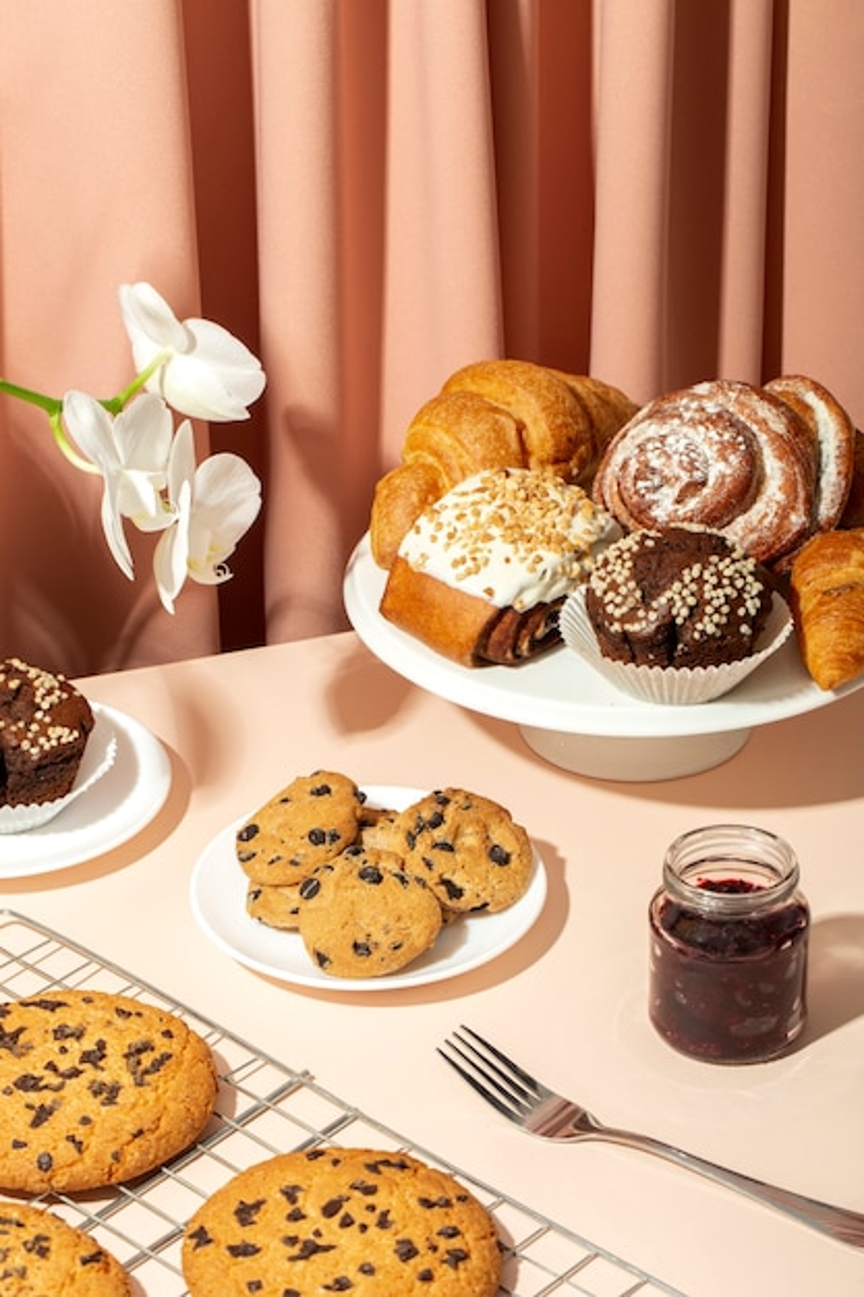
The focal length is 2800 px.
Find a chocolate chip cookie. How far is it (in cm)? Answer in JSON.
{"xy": [340, 1231], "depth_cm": 88.3}
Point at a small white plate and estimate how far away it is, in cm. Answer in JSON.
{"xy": [289, 947], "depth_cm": 103.2}
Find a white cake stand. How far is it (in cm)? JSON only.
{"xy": [585, 699], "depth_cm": 111.1}
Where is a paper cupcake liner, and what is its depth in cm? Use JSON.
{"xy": [672, 676], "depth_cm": 109.1}
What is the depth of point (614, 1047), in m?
1.00
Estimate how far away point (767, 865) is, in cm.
99.6
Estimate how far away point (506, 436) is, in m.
1.19
